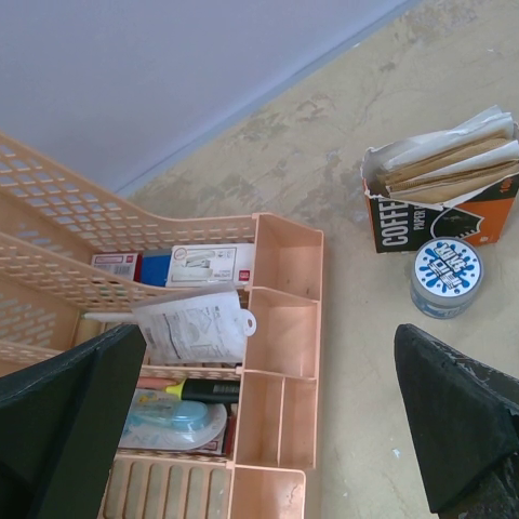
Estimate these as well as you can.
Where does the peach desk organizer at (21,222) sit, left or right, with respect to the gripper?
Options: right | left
left
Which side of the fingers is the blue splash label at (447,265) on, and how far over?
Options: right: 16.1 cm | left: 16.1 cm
right: 16.1 cm
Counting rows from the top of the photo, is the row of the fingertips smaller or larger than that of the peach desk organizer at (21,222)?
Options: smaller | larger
larger
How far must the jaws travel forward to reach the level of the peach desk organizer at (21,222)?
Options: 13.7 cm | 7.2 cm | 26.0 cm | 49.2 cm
26.0 cm
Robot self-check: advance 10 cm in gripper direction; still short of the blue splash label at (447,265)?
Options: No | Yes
Yes
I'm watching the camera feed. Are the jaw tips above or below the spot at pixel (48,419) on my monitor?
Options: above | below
above
